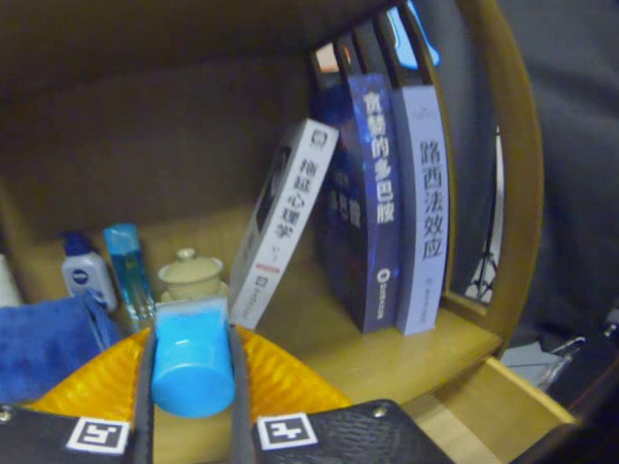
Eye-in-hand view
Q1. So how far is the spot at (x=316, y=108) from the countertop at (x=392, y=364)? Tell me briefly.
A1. Straight line: 31.1 cm.

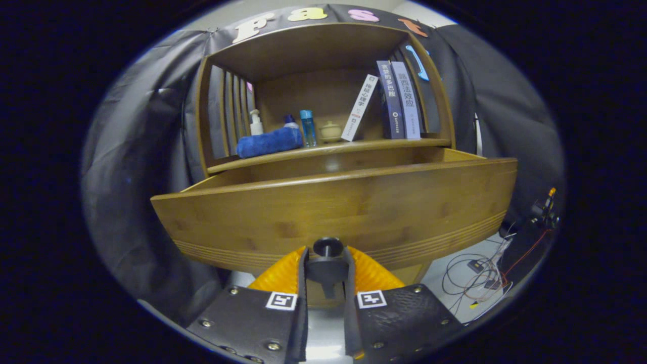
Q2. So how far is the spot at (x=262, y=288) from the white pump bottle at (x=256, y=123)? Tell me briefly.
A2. Straight line: 55.9 cm.

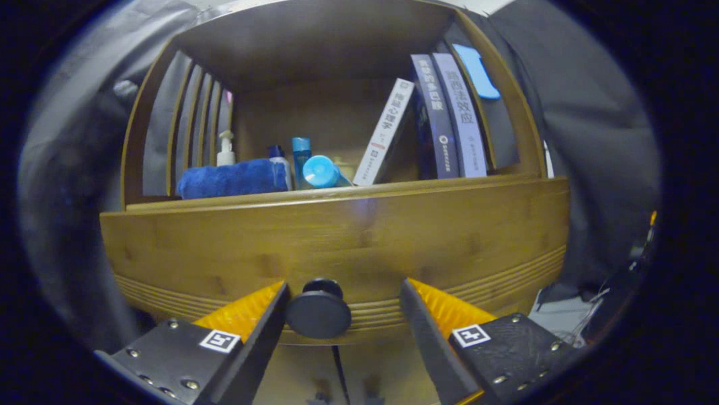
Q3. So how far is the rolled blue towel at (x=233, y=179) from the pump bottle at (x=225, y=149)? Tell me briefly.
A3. Straight line: 21.8 cm.

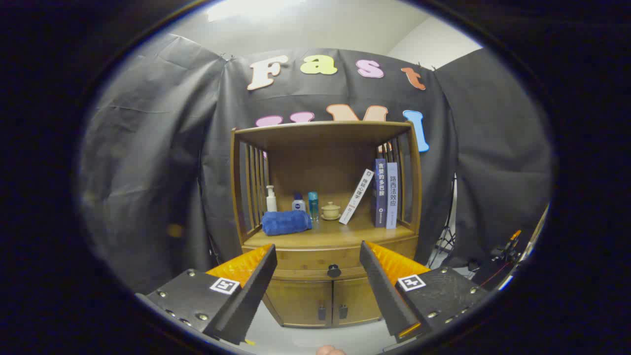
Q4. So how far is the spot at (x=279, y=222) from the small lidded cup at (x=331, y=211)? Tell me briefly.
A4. Straight line: 29.9 cm.

